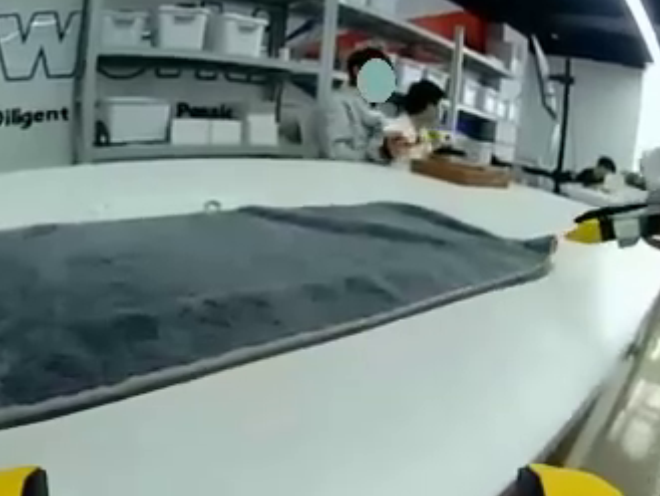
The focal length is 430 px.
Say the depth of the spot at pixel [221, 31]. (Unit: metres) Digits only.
2.20
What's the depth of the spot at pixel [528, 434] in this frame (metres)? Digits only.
0.20
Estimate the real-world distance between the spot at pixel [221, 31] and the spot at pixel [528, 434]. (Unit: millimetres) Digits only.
2524
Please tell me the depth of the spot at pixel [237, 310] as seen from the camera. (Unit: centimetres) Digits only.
28
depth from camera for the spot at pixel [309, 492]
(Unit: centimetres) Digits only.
15
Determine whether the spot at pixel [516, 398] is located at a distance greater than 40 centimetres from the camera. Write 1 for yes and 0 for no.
0
